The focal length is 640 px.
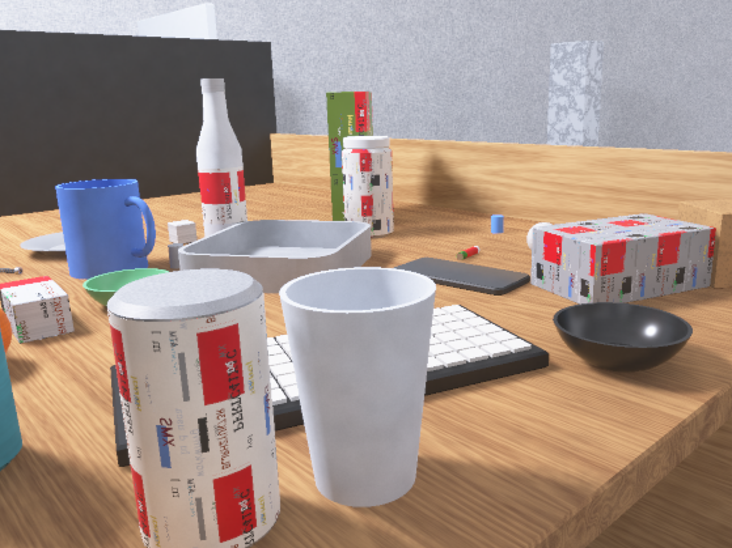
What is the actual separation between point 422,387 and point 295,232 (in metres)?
0.586

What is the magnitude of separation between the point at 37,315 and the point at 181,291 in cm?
36.3

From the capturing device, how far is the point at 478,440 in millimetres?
381

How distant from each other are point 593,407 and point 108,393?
0.340 m

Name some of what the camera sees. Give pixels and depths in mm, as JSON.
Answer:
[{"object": "jar", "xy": [368, 183], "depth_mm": 910}, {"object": "tray", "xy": [280, 245], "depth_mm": 893}, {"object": "mug", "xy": [105, 226], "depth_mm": 758}, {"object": "box", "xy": [622, 258], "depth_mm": 598}]

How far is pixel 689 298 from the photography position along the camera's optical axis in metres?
0.619

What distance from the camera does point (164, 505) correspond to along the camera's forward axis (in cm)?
27.9

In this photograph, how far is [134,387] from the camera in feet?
0.879

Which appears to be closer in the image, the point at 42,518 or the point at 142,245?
the point at 42,518

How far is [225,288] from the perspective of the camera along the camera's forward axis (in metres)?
0.279

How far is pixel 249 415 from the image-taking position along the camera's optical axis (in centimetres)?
28.1

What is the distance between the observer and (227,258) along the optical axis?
0.692m

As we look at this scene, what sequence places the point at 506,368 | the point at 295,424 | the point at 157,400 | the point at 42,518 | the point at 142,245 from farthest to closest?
the point at 142,245
the point at 506,368
the point at 295,424
the point at 42,518
the point at 157,400

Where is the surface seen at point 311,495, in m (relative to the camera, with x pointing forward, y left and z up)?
(0.336, 0.028, -0.116)

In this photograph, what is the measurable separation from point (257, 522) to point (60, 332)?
0.375 metres

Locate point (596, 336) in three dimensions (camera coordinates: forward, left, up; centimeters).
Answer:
(51.2, -18.9, -5.1)

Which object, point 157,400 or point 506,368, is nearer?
point 157,400

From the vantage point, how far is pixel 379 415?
30.5 cm
